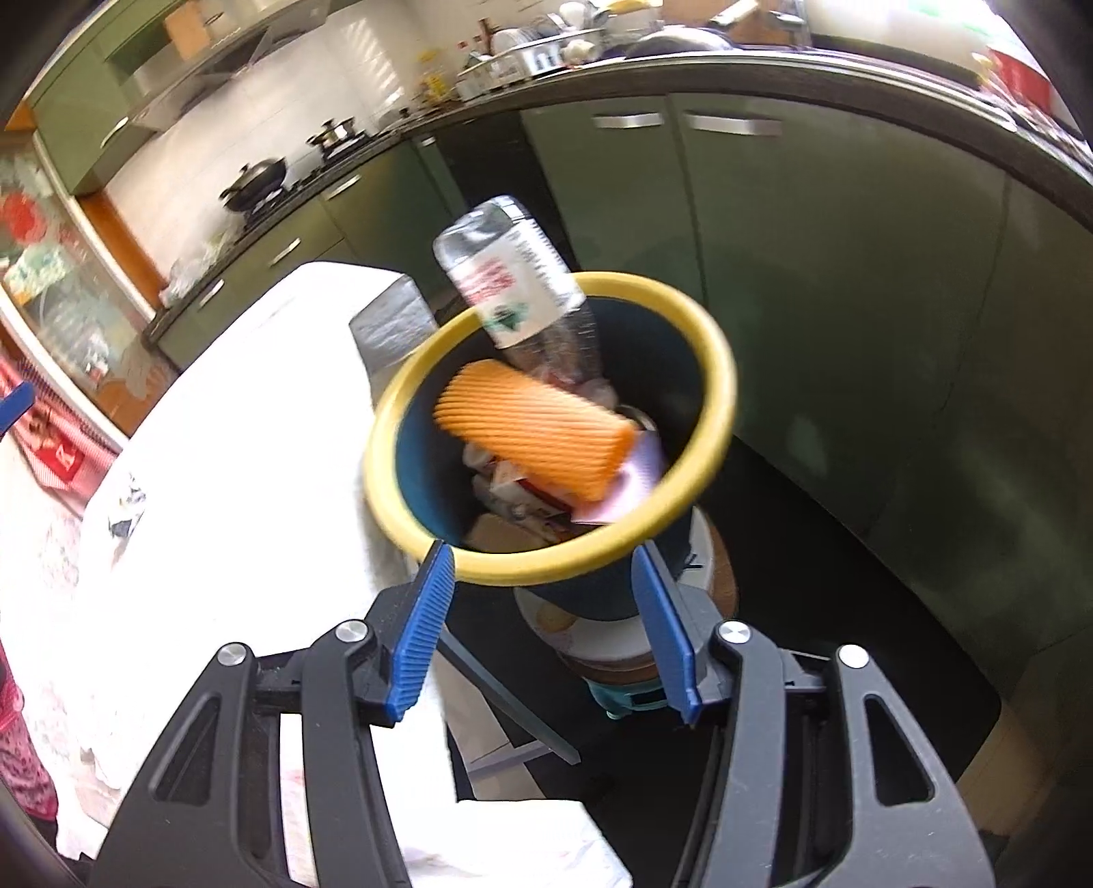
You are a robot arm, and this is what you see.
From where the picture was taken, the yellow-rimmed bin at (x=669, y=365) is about 27.1 centimeters away.
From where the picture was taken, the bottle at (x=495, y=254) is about 24.4 centimeters away.
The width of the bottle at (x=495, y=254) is 6.9 centimeters.
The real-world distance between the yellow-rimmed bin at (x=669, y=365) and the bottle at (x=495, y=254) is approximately 13.6 centimeters.
